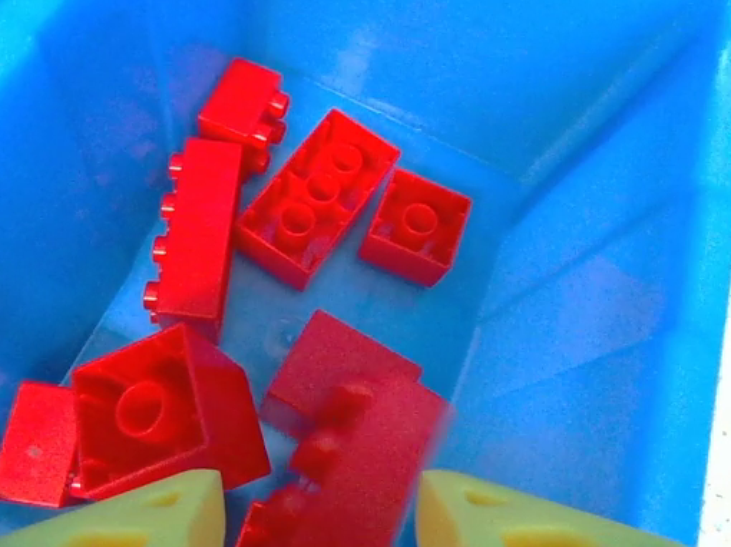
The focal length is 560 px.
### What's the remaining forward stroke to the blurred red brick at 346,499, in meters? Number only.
0.034

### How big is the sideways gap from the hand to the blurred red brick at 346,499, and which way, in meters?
0.007 to the right

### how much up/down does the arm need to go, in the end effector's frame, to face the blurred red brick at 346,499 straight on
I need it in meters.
0.037 down

